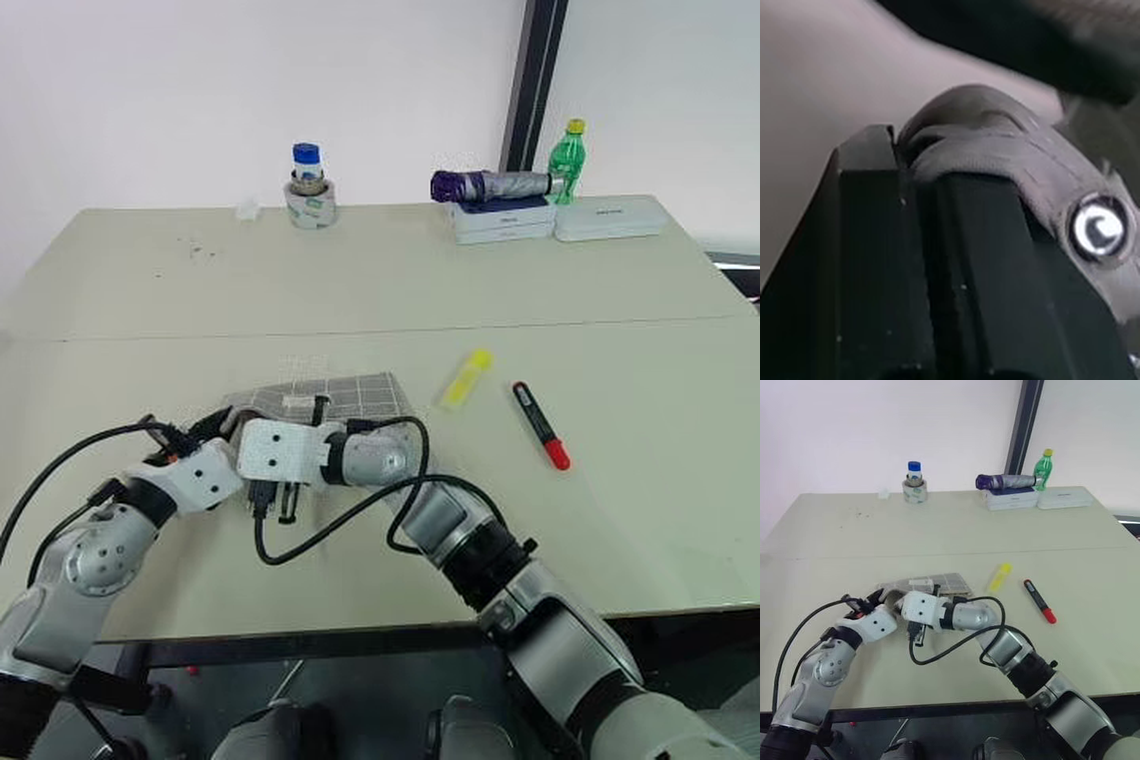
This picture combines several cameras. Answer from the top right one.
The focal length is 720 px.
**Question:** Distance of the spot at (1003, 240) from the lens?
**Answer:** 7.0cm

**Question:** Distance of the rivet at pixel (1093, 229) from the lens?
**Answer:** 7.8cm

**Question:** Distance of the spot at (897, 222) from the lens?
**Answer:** 7.1cm

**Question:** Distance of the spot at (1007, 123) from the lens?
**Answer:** 8.8cm

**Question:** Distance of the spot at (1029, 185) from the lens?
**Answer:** 7.8cm

